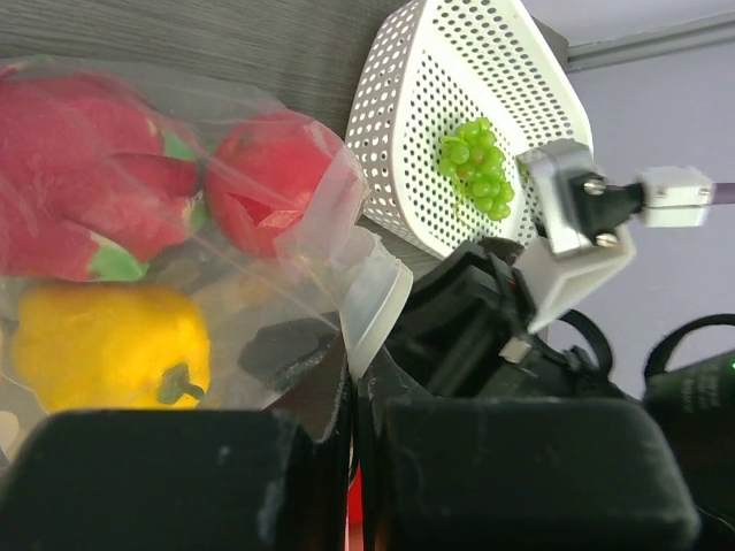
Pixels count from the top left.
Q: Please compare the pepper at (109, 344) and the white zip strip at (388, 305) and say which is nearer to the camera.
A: white zip strip
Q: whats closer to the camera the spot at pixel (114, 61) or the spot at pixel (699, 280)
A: spot at pixel (114, 61)
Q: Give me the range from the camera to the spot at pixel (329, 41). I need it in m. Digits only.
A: 0.361
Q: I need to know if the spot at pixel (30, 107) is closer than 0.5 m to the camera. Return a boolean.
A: true
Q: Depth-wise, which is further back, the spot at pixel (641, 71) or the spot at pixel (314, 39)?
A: spot at pixel (641, 71)
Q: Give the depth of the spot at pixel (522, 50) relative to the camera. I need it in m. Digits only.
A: 0.442
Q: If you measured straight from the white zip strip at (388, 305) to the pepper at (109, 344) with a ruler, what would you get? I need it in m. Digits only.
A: 0.138
